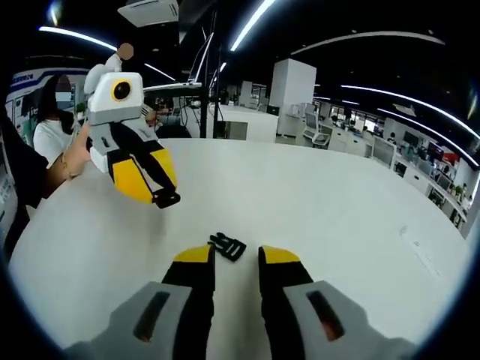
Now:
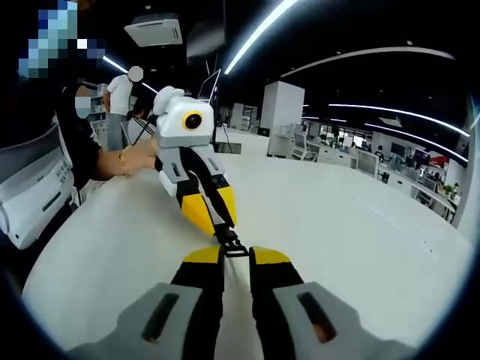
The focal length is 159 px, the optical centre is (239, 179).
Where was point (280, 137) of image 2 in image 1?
[290, 116]
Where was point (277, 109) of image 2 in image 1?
[286, 88]
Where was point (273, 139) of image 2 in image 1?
[283, 118]
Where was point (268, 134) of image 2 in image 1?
[277, 113]
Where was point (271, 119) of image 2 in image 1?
[280, 98]
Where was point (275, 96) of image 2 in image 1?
[285, 74]
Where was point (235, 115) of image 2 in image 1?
[244, 93]
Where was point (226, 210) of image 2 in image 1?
moved
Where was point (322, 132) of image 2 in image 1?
[333, 113]
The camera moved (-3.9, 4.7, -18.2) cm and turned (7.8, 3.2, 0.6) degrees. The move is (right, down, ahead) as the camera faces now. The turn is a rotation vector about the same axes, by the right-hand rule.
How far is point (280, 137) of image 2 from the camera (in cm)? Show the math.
Match in image 1: (290, 116)
Lens distortion: too large to triangulate
Depth by eye ≈ 447.0 cm
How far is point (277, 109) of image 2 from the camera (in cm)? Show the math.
Match in image 1: (286, 88)
Lens distortion: too large to triangulate
Depth by eye ≈ 434.8 cm
